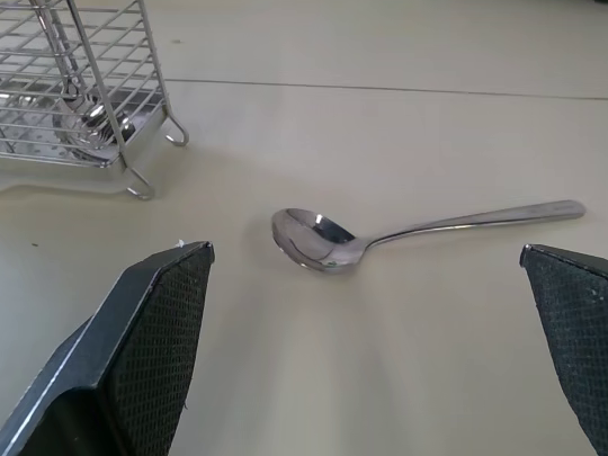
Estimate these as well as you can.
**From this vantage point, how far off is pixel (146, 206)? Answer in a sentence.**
The depth at pixel (146, 206) is 10.1 in.

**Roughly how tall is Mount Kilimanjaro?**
about 5,895 metres

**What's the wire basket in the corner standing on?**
a pale tabletop

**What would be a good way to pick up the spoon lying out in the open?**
Grip it across the thin handle and lift it gently so it doesn't slip.

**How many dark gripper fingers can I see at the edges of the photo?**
two

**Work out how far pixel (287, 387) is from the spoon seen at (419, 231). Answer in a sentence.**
Measured point to point, pixel (287, 387) and the spoon seen at (419, 231) are 4.2 in apart.

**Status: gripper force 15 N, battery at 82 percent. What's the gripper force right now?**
The gripper force is 15 N.

